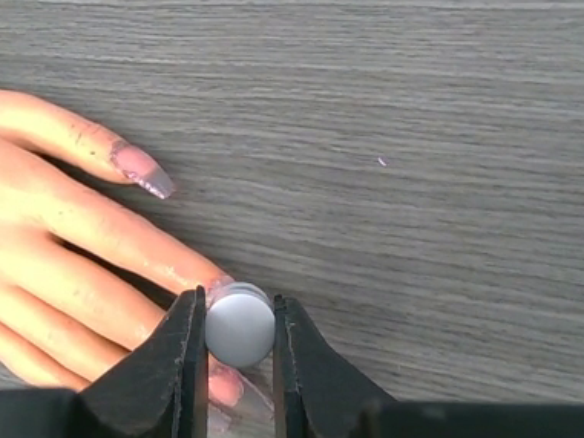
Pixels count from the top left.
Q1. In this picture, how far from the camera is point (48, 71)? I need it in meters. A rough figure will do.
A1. 0.23

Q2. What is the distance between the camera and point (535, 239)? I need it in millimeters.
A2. 170

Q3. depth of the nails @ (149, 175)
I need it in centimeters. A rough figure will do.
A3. 19

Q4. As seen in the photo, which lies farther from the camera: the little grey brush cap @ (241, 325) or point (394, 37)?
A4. point (394, 37)

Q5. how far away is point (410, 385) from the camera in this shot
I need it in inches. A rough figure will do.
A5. 7

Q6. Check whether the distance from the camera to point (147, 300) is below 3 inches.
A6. No.

